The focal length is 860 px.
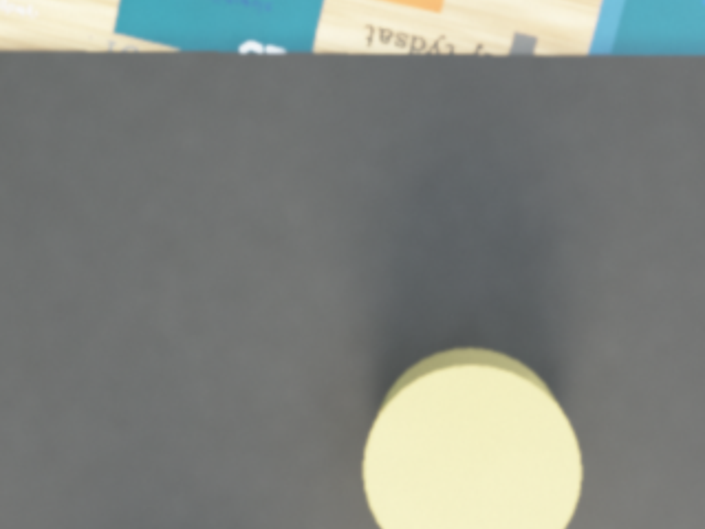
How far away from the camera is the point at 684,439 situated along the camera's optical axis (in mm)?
268

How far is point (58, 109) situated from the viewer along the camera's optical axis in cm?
28.7

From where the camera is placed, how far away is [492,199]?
0.272 m

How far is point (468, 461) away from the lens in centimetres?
24.1

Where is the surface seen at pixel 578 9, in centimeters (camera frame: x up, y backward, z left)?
(7.8, -26.8, -7.0)

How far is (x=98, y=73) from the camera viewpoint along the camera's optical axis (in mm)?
285

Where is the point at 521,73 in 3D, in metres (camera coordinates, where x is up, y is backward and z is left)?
(0.059, -0.269, -0.053)

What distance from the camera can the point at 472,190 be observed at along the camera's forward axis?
0.893 ft

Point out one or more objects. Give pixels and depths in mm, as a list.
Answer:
- cylinder (472,463): 241 mm

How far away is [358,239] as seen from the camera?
277mm

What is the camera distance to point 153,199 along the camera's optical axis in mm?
284
